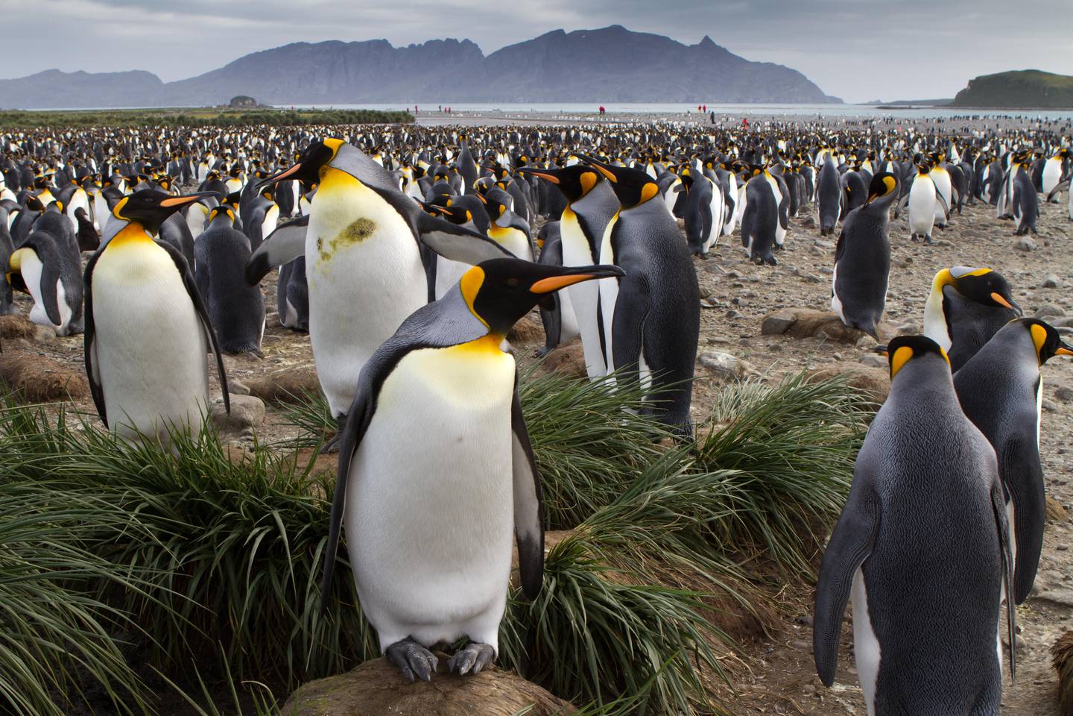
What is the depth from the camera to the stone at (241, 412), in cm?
501.6
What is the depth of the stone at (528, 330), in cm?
743.0
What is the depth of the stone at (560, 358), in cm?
602.0
